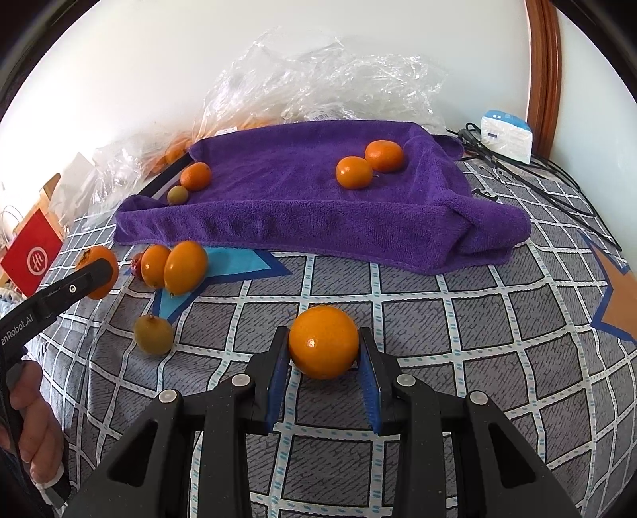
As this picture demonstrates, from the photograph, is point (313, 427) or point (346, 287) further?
point (346, 287)

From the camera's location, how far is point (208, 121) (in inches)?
14.23

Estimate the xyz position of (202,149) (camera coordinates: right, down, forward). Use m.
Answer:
(-0.187, -0.190, 0.313)

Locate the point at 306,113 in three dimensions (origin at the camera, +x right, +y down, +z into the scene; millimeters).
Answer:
(-26, -240, 316)

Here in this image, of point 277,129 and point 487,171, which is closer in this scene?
point 487,171

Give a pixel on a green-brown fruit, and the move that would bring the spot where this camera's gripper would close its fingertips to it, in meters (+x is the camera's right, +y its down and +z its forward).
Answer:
(153,333), offset (-0.106, 0.002, -0.008)

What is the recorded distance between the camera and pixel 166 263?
6.00 inches

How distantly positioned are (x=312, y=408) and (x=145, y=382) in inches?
4.28

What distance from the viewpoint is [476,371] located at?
10.2 cm

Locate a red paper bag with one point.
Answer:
[34,257]

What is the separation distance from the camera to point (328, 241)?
0.161 meters

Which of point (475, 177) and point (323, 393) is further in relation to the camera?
point (475, 177)

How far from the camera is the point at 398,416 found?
0.209 feet

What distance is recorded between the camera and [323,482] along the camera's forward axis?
77mm

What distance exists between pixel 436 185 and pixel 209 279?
0.182 m

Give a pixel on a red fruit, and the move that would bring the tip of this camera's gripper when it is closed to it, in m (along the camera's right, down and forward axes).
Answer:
(136, 264), offset (-0.163, -0.043, 0.038)

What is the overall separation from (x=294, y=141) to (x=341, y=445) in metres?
0.336

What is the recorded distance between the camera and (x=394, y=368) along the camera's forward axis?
0.275ft

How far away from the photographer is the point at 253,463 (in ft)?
0.275

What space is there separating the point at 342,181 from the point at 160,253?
0.165 m
